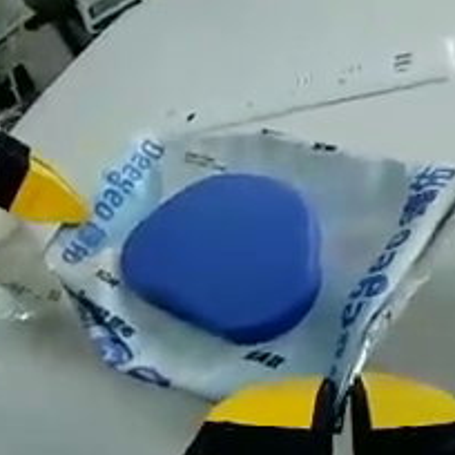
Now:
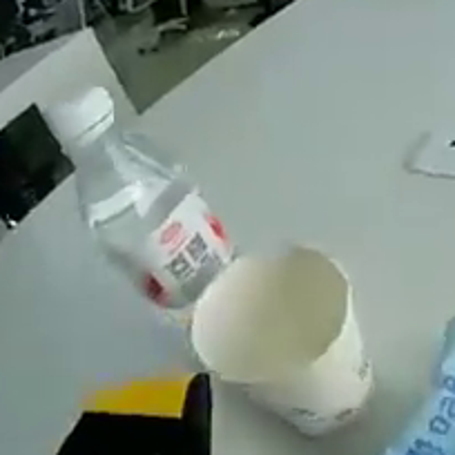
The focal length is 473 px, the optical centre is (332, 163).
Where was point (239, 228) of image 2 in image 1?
hidden
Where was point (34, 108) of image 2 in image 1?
out of view
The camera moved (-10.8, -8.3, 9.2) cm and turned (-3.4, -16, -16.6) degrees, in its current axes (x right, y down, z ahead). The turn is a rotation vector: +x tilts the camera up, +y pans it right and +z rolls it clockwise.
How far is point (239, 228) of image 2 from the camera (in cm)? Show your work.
In image 1: hidden, so can't triangulate
Estimated depth ≈ 38.4 cm
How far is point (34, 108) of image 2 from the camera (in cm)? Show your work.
In image 1: out of view, so can't triangulate
Estimated depth ≈ 172.8 cm
